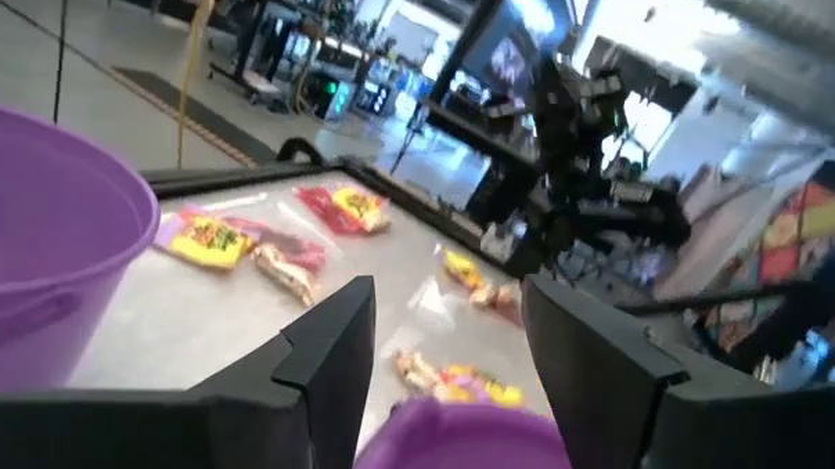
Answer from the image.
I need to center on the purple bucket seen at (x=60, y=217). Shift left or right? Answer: left
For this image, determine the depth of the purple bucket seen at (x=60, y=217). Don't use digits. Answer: twenty-three centimetres
